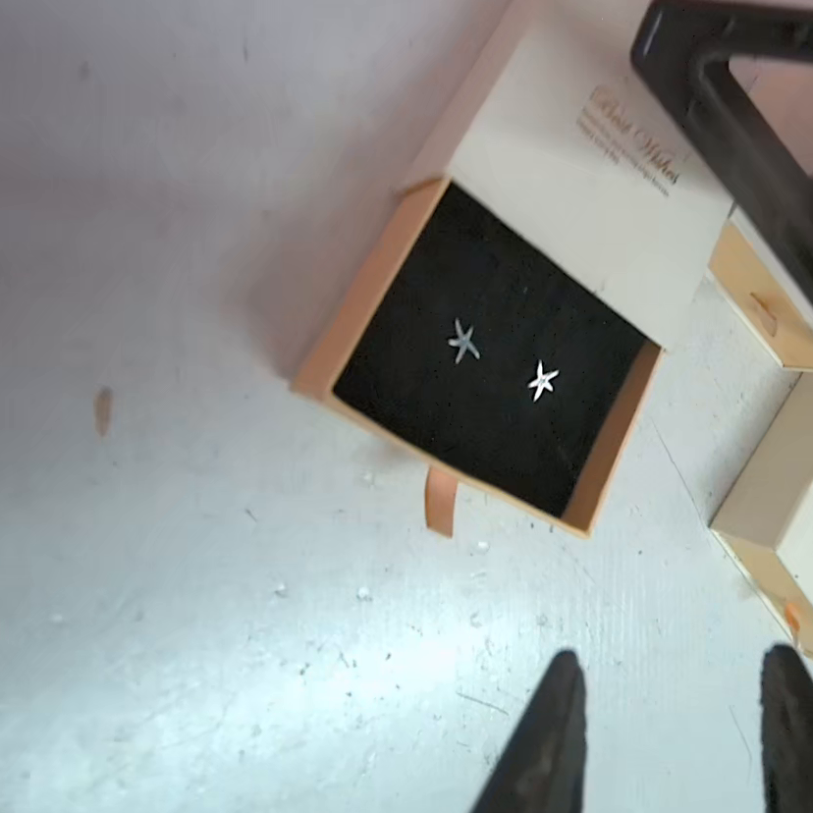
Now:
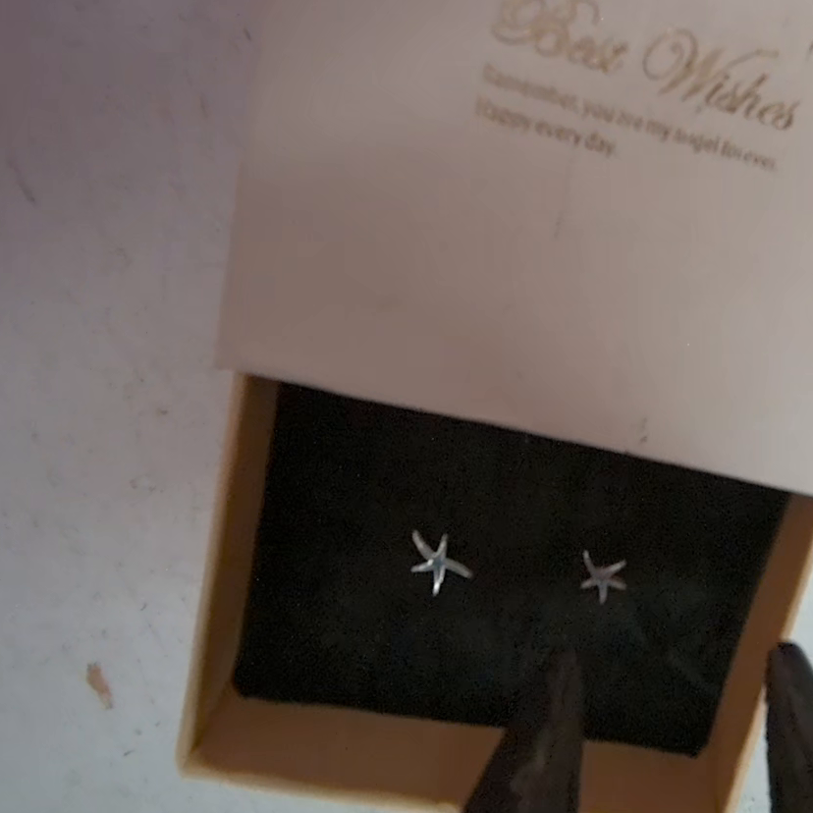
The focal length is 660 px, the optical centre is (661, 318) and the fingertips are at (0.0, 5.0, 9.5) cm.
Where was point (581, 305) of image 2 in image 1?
[592, 219]
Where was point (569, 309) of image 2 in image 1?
[587, 218]
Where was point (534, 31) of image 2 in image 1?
[602, 104]
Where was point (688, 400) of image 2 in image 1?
[621, 281]
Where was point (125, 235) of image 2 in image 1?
[295, 101]
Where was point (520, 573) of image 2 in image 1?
[500, 366]
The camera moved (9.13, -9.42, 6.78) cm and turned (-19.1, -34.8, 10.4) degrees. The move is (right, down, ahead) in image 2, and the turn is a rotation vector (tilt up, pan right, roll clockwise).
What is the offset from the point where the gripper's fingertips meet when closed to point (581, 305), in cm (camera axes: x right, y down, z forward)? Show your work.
In image 1: (592, 219)
Lens distortion: small
With the camera's turn undone = (592, 219) rotated by (19.1, 34.8, -10.4) degrees = (997, -90)
Parallax in x = 997 − 581 = 416 px
Pixels from centre = 997 − 661 = 336 px
Depth = (focal length × move right − pixels from centre × move ahead) ÷ parallax = (660 × 9.13 − 336 × 6.78) ÷ 416 = (6025.8 − 2278.08) ÷ 416 = 3747.72 ÷ 416 = 9.0 cm
Right of the camera = (x − centre x) × depth ÷ focal length = (581 − 661) × 9.0 ÷ 660 = -1.1 cm
Down from the camera = (y − centre y) × depth ÷ focal length = (305 − 318) × 9.0 ÷ 660 = -0.2 cm
From the fingertips = (right, down, depth) − fingertips = (-1.1, -0.2, 9.0) − (0.0, 5.0, 9.5) = (-1.1, -5.2, -0.5) cm
Between the fingers? no
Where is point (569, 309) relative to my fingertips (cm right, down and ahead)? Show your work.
In image 1: (587, 218)
Lens distortion: small
With the camera's turn undone = (587, 218) rotated by (19.1, 34.8, -10.4) degrees = (990, -89)
Parallax in x = 990 − 569 = 421 px
Pixels from centre = 990 − 661 = 329 px
Depth = (focal length × move right − pixels from centre × move ahead) ÷ parallax = (660 × 9.13 − 329 × 6.78) ÷ 421 = (6025.8 − 2230.62) ÷ 421 = 3795.18 ÷ 421 = 9.0 cm
Right of the camera = (x − centre x) × depth ÷ focal length = (569 − 661) × 9.0 ÷ 660 = -1.3 cm
Down from the camera = (y − centre y) × depth ÷ focal length = (309 − 318) × 9.0 ÷ 660 = -0.1 cm
From the fingertips = (right, down, depth) − fingertips = (-1.3, -0.1, 9.0) − (0.0, 5.0, 9.5) = (-1.3, -5.1, -0.5) cm
Between the fingers? no
